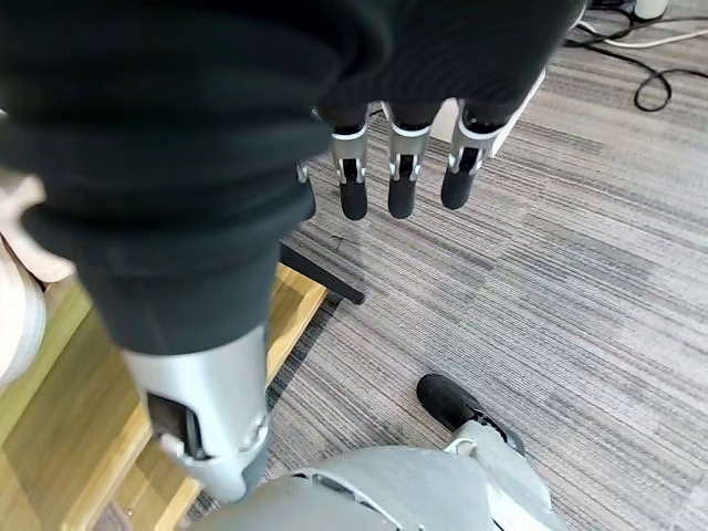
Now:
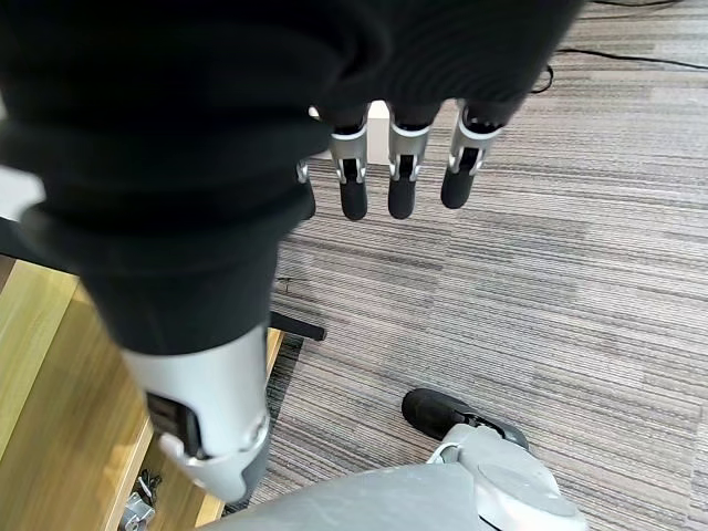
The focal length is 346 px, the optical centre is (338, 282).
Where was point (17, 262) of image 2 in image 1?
hidden
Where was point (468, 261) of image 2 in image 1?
[520, 269]
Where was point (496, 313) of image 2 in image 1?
[532, 327]
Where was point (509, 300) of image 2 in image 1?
[550, 318]
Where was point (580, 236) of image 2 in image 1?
[643, 275]
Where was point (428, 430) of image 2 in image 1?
[437, 414]
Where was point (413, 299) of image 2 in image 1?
[455, 291]
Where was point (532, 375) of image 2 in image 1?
[549, 394]
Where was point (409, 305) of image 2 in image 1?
[450, 296]
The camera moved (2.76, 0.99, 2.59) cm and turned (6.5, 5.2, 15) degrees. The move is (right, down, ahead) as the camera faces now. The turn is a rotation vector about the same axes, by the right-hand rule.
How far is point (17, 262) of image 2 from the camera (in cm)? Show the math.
Match in image 1: hidden, so can't triangulate
Depth ≈ 24.4 cm
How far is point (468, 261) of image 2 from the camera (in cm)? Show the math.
Match in image 1: (520, 269)
Lens distortion: small
Without the rotation = (520, 269) rotated by (-6.5, -5.2, -15) degrees = (477, 267)
Shift in x = 477 − 468 = 9 px, too small to triangulate
Depth ≈ 59.9 cm
